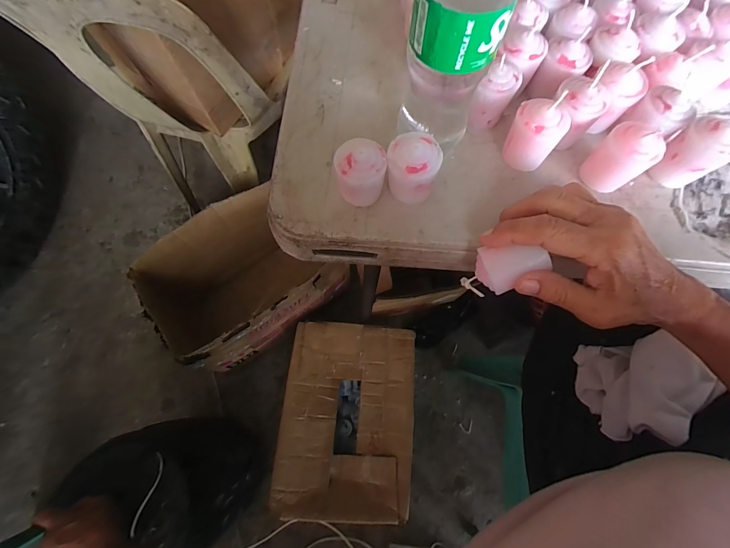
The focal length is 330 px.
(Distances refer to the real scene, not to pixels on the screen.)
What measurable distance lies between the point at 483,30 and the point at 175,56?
52.6 cm

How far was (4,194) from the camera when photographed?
1.08m

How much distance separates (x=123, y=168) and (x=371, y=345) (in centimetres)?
112.5

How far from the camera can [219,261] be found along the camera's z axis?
37.46 inches

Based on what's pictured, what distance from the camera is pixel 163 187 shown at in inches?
45.84

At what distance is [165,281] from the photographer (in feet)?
2.60

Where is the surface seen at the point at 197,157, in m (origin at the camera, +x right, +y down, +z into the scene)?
(-0.595, -0.413, 1.181)

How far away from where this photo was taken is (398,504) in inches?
28.72

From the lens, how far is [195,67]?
0.54 meters

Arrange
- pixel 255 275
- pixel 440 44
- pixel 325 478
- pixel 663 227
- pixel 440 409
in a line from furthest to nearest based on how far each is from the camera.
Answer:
pixel 255 275 → pixel 440 409 → pixel 325 478 → pixel 663 227 → pixel 440 44

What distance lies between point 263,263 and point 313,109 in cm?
87.8

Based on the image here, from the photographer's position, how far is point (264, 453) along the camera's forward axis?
0.94 m

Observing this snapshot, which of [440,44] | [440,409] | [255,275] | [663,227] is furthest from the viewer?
[255,275]

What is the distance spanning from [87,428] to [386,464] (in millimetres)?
941

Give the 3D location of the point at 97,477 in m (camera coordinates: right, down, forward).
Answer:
(-0.444, 0.338, 0.552)

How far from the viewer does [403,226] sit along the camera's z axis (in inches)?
10.61

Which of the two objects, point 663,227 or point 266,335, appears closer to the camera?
point 663,227

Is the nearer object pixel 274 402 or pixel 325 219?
pixel 325 219

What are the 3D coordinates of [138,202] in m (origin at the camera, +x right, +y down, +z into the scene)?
(-0.779, -0.245, 1.146)

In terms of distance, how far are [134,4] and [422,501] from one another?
1118 millimetres

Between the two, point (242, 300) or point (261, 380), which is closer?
point (261, 380)

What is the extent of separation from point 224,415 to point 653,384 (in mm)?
981

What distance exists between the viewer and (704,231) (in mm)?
277
